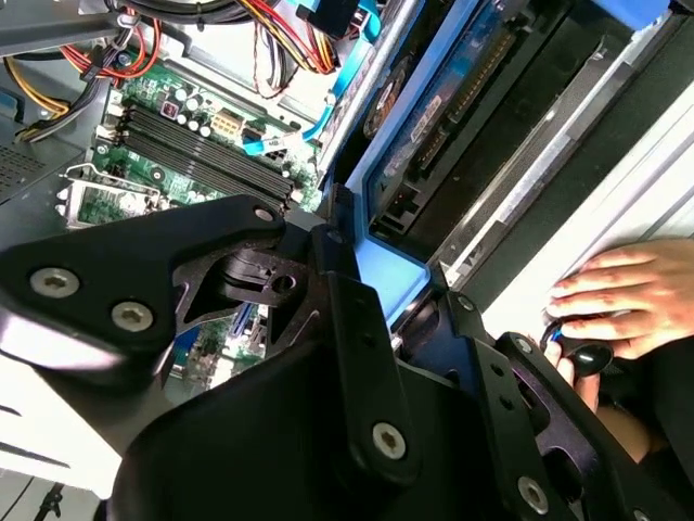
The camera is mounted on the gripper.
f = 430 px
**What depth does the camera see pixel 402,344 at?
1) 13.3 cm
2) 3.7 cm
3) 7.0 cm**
1

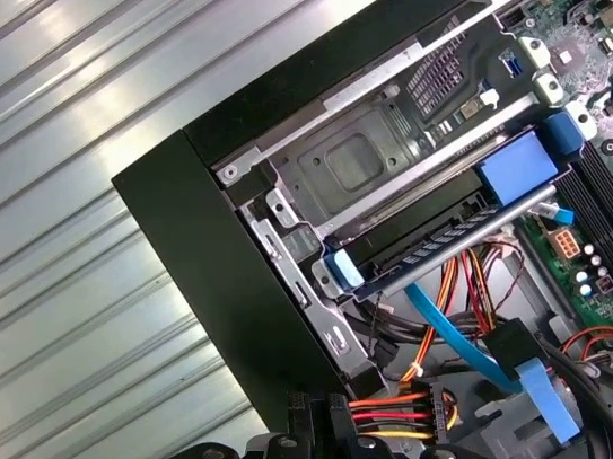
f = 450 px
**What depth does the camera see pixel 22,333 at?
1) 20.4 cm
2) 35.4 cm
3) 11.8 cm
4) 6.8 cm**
2

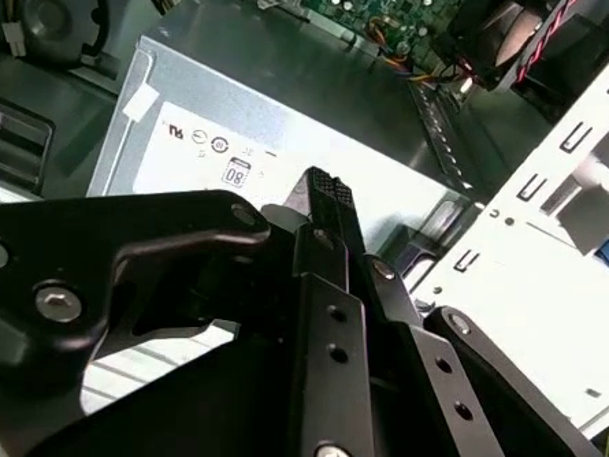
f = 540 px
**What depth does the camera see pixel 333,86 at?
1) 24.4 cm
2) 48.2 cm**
1

